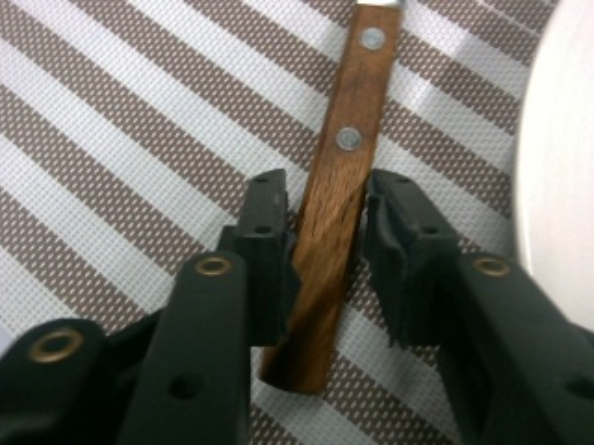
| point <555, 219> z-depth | 7.8 centimeters |
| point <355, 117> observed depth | 10.1 centimeters |
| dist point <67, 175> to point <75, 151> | 0.8 centimeters |
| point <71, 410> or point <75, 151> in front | point <71, 410> |
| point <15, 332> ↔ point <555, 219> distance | 12.9 centimeters |
